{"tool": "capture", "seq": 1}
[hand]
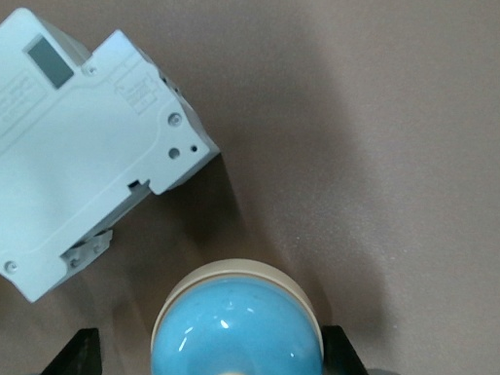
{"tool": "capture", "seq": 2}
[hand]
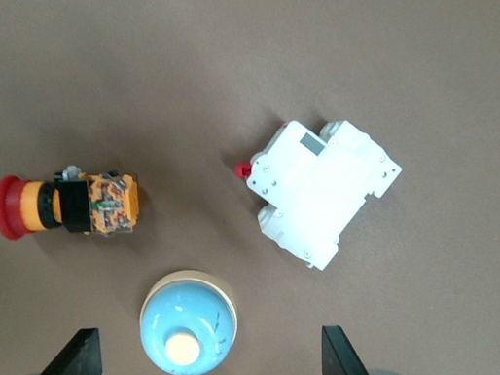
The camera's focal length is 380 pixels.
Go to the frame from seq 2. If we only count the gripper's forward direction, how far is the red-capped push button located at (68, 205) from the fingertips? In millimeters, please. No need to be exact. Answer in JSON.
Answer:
{"result_mm": 57}
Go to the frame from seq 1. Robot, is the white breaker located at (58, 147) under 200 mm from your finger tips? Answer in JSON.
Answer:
{"result": true}
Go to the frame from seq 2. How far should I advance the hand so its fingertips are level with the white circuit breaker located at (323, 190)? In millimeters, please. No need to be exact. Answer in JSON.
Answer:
{"result_mm": 51}
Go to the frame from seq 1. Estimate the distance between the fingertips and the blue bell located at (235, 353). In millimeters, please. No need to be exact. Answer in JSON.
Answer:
{"result_mm": 56}
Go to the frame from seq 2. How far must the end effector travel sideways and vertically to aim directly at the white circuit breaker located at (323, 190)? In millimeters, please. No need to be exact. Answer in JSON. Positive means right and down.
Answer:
{"right_mm": 60, "down_mm": -57}
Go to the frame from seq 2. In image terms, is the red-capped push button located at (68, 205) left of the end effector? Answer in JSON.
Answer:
{"result": true}
